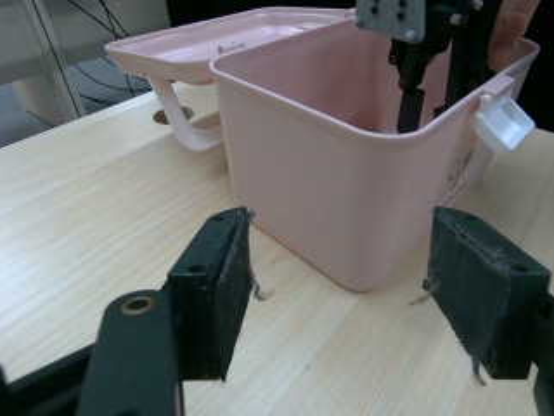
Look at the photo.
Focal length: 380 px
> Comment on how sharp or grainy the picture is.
The picture is a little soft and low in resolution, but the main objects are still clear.
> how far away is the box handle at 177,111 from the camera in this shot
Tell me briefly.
Somewhere near 335 mm.
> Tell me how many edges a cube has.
A cube has twelve edges.
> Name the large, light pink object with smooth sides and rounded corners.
A plastic storage box
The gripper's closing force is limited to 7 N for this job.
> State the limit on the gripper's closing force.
The gripper's closing force is limited to 7 N.
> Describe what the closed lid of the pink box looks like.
The pink box's lid is not closed; it is open and swung out to the side.
